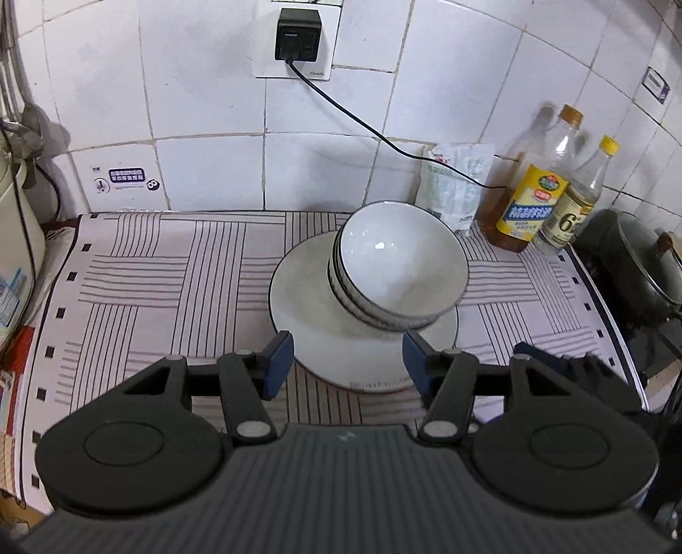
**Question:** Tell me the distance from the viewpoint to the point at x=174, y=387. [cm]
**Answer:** 7.2

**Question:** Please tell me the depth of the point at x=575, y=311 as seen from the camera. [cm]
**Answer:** 41.9

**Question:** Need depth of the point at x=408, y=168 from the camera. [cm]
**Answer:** 43.4

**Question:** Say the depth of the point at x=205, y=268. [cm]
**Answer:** 37.0

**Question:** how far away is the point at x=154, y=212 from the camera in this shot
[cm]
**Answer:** 41.3

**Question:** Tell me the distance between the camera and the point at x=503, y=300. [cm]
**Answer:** 41.1

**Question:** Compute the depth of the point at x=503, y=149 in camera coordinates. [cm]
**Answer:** 41.8

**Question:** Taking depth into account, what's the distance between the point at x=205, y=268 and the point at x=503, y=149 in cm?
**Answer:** 45.2

